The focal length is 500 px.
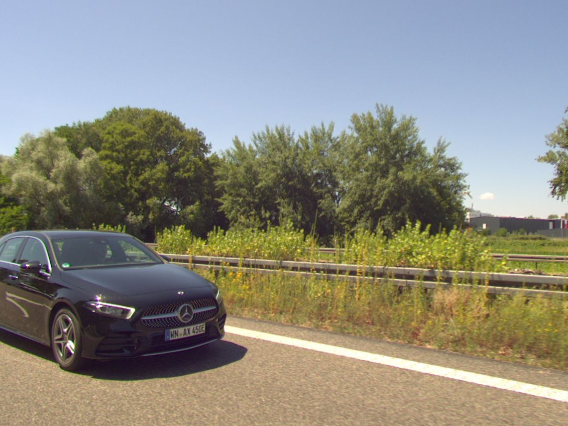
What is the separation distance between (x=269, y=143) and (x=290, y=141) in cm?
231

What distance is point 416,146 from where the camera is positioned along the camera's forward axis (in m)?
36.3

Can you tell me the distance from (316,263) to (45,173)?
8046 cm

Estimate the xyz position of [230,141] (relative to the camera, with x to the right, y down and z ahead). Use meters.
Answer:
(-5.15, -6.73, 49.17)

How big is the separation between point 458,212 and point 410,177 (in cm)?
915

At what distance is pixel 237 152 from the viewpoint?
152 ft

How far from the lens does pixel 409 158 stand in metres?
35.8

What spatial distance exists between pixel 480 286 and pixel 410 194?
28.1 meters

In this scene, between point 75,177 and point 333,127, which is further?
point 75,177

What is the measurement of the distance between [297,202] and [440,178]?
1195 centimetres

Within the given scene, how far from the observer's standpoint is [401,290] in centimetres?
772

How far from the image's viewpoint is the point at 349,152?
38315 mm

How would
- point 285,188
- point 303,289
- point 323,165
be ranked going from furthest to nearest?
point 285,188 → point 323,165 → point 303,289

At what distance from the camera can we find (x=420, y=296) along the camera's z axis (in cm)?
818

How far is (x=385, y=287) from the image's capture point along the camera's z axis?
26.0ft

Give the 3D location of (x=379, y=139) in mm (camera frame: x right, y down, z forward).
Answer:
(6771, -5036, 35173)

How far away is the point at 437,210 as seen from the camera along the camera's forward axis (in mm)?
36869

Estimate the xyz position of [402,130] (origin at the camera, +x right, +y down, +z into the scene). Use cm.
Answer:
(832, -565, 3518)

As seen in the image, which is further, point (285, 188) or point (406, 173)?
point (285, 188)

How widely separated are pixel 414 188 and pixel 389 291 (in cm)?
2598

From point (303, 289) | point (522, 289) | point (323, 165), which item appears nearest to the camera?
point (522, 289)

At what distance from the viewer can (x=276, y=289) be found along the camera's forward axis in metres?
9.83

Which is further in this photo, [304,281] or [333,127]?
[333,127]
